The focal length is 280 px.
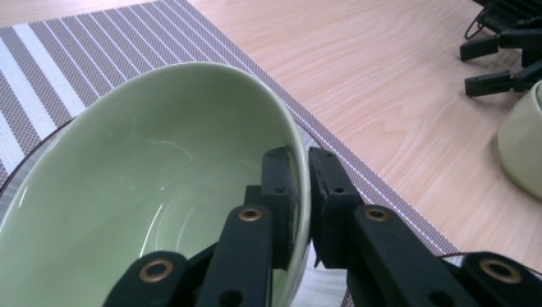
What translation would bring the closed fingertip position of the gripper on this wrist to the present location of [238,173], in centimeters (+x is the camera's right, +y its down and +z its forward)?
(-2.9, 0.5, 5.3)

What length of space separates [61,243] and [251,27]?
277 mm

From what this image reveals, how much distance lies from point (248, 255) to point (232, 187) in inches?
4.32

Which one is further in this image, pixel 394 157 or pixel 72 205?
pixel 394 157

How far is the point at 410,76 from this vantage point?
1.066ft

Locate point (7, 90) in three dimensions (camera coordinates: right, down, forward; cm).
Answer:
(-19.4, -4.6, 20.2)

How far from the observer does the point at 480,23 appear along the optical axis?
40.9cm

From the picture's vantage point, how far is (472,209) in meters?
0.229

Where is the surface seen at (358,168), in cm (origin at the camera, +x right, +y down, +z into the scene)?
(7.2, 1.2, 22.9)

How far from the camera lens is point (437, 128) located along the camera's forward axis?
28.0 centimetres

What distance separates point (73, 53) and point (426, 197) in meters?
0.322

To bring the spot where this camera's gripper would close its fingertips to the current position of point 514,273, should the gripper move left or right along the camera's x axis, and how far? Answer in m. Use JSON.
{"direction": "right", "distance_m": 0.037}

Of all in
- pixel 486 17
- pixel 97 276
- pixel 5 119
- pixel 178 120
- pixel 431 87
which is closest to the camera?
pixel 97 276

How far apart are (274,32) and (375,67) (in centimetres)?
12.3

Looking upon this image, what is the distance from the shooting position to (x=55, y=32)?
0.807 ft

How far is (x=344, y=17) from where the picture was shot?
1.227 feet

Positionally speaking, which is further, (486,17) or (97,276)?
(486,17)

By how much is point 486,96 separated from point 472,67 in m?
0.060

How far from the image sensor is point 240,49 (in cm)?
28.7

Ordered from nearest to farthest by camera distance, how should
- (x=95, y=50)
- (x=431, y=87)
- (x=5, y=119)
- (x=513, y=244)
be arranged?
(x=5, y=119)
(x=513, y=244)
(x=95, y=50)
(x=431, y=87)

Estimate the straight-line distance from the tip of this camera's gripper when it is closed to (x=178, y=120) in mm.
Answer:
84

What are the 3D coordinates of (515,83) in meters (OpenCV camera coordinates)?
(0.258, -0.073, 0.290)

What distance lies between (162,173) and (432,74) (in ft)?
1.091

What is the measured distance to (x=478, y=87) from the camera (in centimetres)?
31.0

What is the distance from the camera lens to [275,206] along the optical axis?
7.6 cm

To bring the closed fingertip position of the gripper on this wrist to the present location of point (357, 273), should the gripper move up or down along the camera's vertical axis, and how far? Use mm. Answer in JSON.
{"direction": "down", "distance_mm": 23}

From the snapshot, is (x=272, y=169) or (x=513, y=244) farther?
(x=513, y=244)
